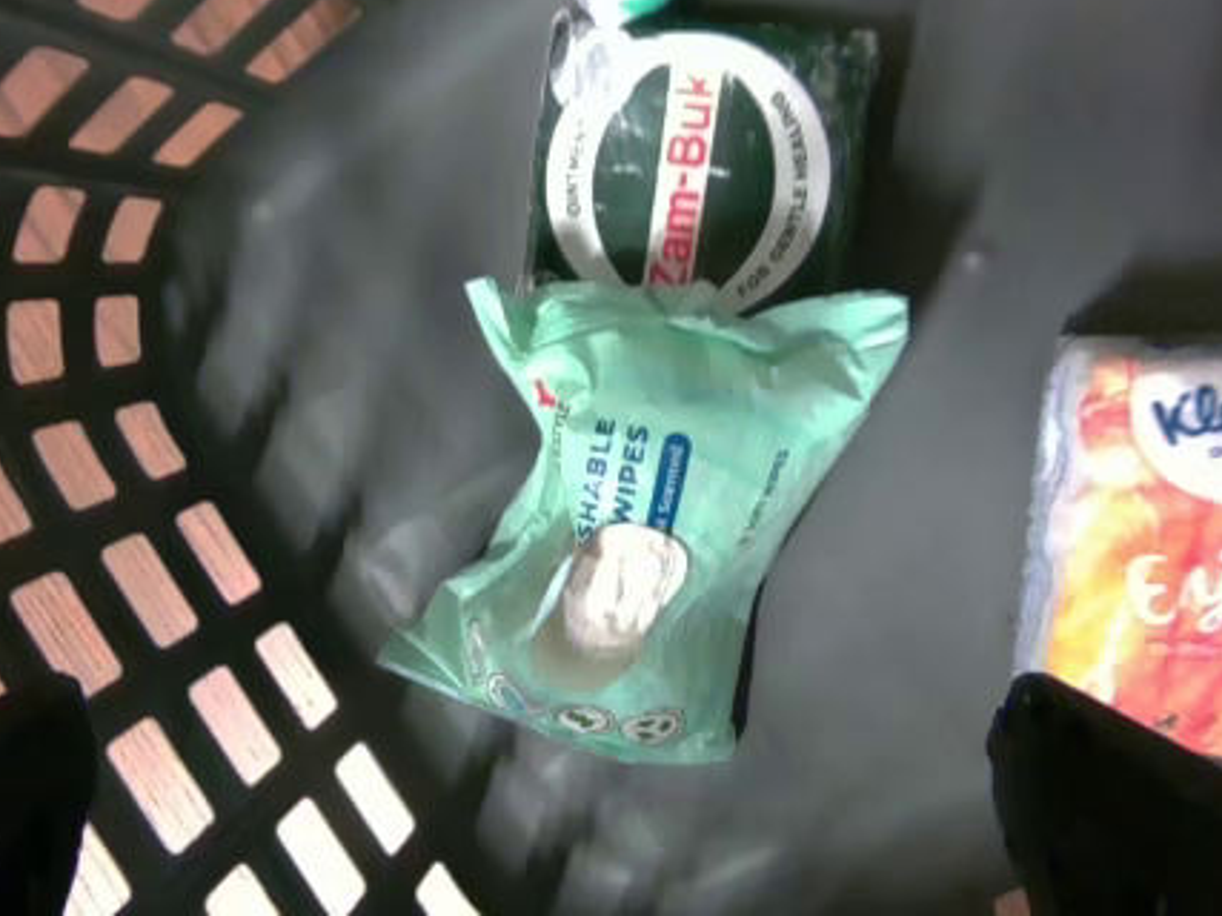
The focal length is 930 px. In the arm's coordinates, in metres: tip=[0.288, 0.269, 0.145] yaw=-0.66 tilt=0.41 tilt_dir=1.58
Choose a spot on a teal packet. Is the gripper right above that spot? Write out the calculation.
Teal packet: at (693, 405)
Where the gripper would land: (634, 542)
Gap right in the image: about 0.009 m
Gap up in the image: about 0.024 m
Image right, in the arm's axes = (cos(yaw), sin(yaw)) = (cos(-0.66), sin(-0.66)) = (0.790, -0.613)
Image up, in the arm's axes = (-sin(yaw), cos(yaw)) = (0.613, 0.790)
Move = gap right * image right + gap up * image up = 0.009 * (0.790, -0.613) + 0.024 * (0.613, 0.790) = (0.022, 0.013) m
New position = tip + move = (0.288, 0.269) + (0.022, 0.013) = (0.310, 0.282) m
Length of the move = sqrt(0.022^2 + 0.013^2) = 0.026 m
Lined up (within 0.02 m)? 0.026 >= 0.02, so no
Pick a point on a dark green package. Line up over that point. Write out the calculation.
Dark green package: at (702, 115)
Where the gripper would land: (634, 542)
Gap right in the image: about 0.007 m
Gap up in the image: about 0.076 m
Image right, in the arm's axes = (cos(yaw), sin(yaw)) = (cos(-0.66), sin(-0.66)) = (0.790, -0.613)
Image up, in the arm's axes = (-sin(yaw), cos(yaw)) = (0.613, 0.790)
Move = gap right * image right + gap up * image up = 0.007 * (0.790, -0.613) + 0.076 * (0.613, 0.790) = (0.052, 0.056) m
New position = tip + move = (0.288, 0.269) + (0.052, 0.056) = (0.340, 0.325) m
Length of the move = sqrt(0.052^2 + 0.056^2) = 0.076 m
Lined up before moving (within 0.02 m)? 0.076 >= 0.02, so no
